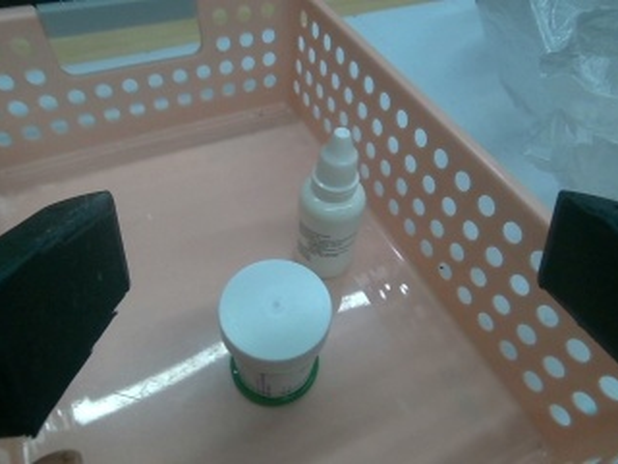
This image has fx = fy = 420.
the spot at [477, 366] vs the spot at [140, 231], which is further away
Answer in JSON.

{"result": "spot at [140, 231]"}

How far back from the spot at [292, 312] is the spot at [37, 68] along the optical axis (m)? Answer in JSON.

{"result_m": 0.075}

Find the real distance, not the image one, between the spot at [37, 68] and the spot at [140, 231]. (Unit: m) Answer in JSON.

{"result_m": 0.101}

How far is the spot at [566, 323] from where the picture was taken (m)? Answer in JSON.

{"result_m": 0.150}

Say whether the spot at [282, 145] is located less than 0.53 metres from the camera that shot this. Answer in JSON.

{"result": true}

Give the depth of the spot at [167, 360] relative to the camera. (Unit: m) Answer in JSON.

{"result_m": 0.189}

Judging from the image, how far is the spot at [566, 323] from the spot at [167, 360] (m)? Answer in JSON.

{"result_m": 0.164}

